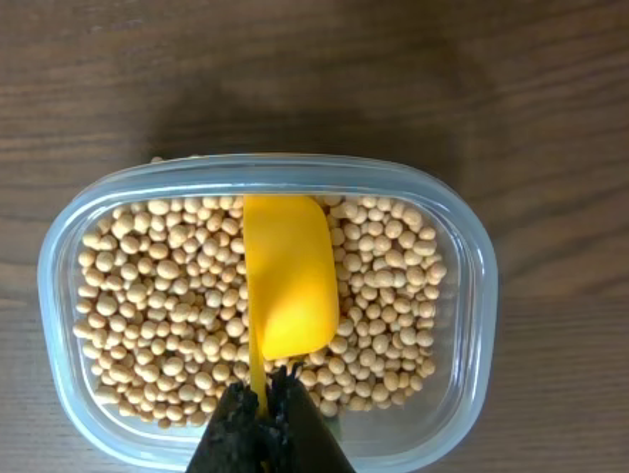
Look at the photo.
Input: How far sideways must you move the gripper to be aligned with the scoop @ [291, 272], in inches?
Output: right by 0.5 inches
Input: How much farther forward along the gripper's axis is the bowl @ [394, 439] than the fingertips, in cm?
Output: about 6.0 centimetres
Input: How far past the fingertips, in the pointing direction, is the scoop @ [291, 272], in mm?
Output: about 69 millimetres
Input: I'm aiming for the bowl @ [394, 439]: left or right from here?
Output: right
